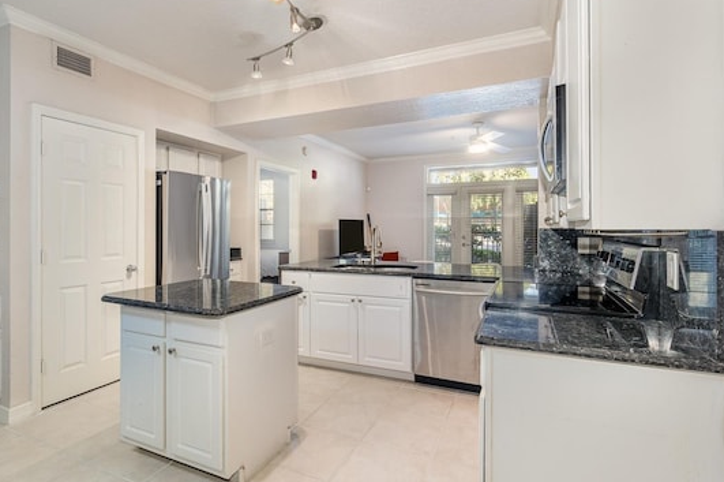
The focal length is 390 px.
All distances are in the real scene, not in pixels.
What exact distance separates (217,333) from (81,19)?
2356 mm

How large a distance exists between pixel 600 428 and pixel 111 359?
127 inches

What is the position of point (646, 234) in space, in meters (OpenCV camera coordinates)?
(1.10, -0.02, 1.58)

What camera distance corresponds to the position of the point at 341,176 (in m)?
6.43

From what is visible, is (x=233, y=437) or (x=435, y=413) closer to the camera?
(x=233, y=437)

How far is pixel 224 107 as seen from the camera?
382cm

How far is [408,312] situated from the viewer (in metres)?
3.15

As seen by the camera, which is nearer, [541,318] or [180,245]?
[541,318]

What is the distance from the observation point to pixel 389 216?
7.32m

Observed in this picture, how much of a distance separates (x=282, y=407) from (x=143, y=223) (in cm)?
207

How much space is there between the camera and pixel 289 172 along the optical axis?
505 centimetres

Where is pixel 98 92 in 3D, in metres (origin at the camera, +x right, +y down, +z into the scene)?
(-2.01, -1.13, 2.87)

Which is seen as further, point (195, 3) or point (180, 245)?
point (180, 245)

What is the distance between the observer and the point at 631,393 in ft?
3.78

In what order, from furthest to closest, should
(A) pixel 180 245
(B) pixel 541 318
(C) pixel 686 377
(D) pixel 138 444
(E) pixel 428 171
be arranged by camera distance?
(E) pixel 428 171 → (A) pixel 180 245 → (D) pixel 138 444 → (B) pixel 541 318 → (C) pixel 686 377

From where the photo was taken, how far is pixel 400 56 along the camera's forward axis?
303 cm

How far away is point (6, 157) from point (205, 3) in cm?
160

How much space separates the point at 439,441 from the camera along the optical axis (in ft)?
7.47

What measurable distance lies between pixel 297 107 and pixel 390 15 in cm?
122

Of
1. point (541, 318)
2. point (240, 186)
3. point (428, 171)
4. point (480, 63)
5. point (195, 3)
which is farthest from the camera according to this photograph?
point (428, 171)

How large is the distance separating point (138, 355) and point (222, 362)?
21.5 inches

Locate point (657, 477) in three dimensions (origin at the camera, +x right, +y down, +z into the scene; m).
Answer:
(0.83, 0.66, 1.13)

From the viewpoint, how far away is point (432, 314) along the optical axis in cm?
309
